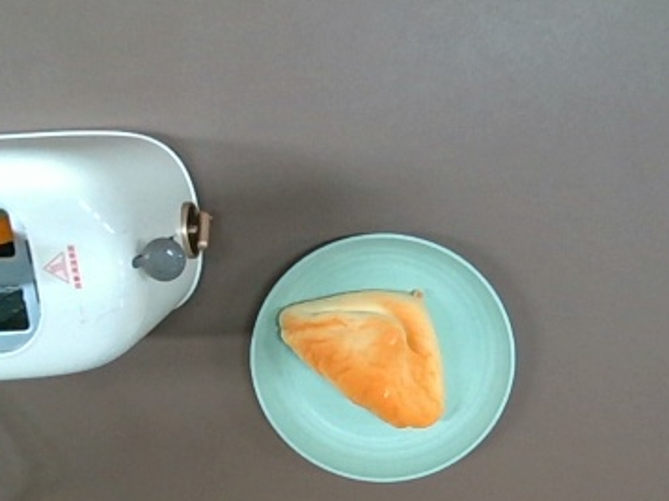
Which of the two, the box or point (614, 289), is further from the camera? not in view
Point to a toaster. (45, 343)
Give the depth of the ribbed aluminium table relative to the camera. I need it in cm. no ribbed aluminium table in this image
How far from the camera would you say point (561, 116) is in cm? 51.4 centimetres
